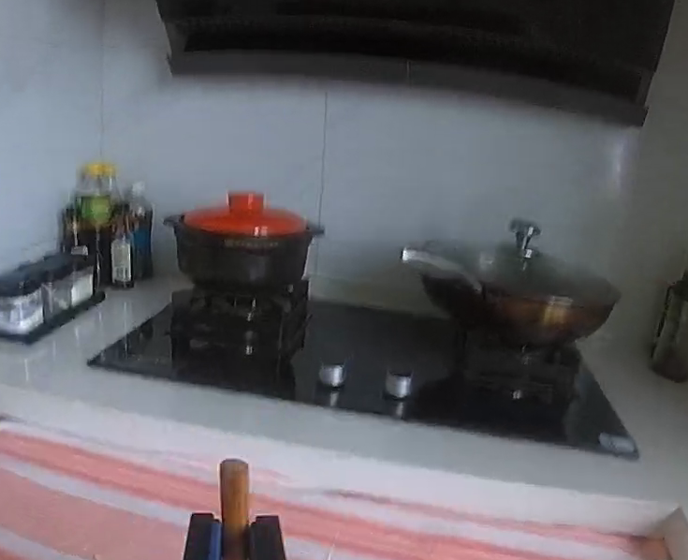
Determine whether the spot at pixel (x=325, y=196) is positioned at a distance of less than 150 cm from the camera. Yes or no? Yes.
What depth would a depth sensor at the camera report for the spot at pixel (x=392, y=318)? I'd estimate 105.1 cm.
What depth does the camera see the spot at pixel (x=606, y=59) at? 87.3 cm from the camera.
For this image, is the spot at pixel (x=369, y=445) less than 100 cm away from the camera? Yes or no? Yes.
